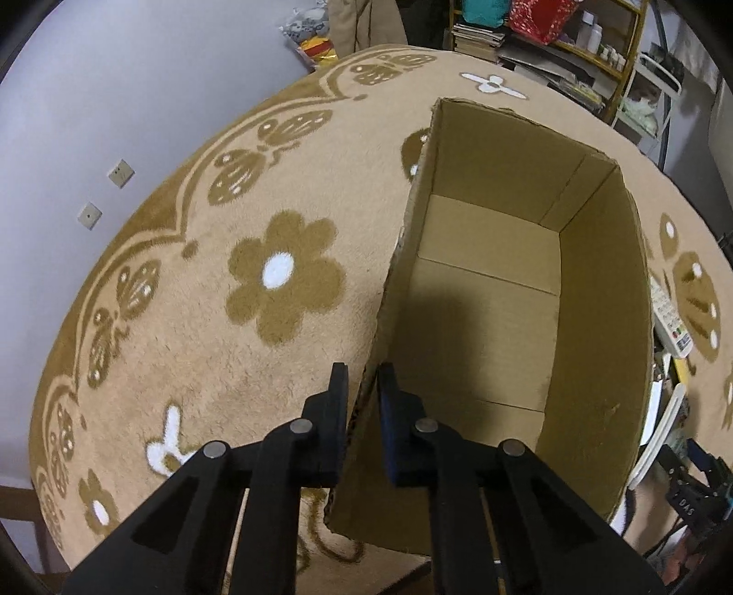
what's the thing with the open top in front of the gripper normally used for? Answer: It's a cardboard box, used for storing or carrying things.
depth of the beige flowered carpet at <274, 274> relative to point <579, 446>, how much more
Give it in m. Answer: 0.117 m.
dist point <579, 446> to the beige flowered carpet at <274, 274>? Give it in m. Answer: 0.263 m.
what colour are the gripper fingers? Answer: black
Depth comparison between point <490, 387> and point <396, 457>: which is farther? Answer: Point <490, 387>.
What distance separates point <484, 307> from the camera? Give it in m. Answer: 0.205 m.
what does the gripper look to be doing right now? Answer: reaching over the near edge of an open, empty cardboard box
